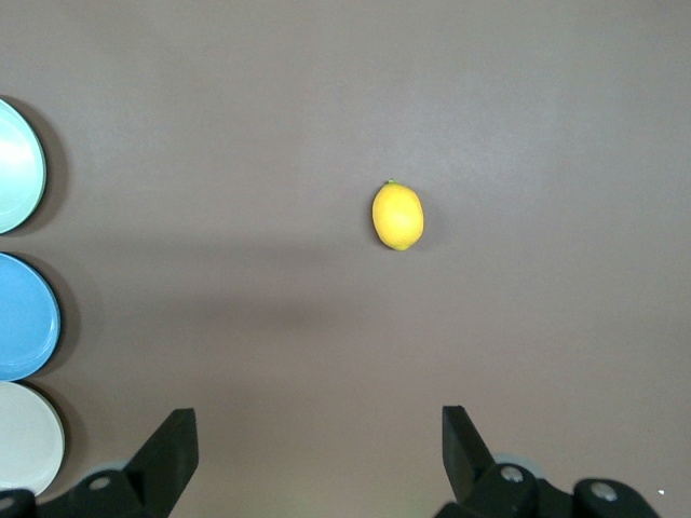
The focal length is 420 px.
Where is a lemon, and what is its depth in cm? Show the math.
Position in the image: (396, 207)
Opposite edges: (377, 195), (419, 237)
Span in pixels = √((419 - 377)² + (237 - 195)²) = 59 px
True span ≈ 7.6 cm
Depth = focal length · true span / span in pixels = 420 · 7.6 / 59 = 54.1 cm
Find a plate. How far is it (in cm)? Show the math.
Position in the image: (29, 313)
Opposite edges: (30, 268), (30, 375)
Span in pixels = 375 - 268 = 107 px
True span ≈ 16.1 cm
Depth = focal length · true span / span in pixels = 420 · 16.1 / 107 = 63.2 cm
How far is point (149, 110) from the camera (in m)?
0.57
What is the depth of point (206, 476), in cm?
64.9
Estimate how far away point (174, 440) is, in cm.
13.0
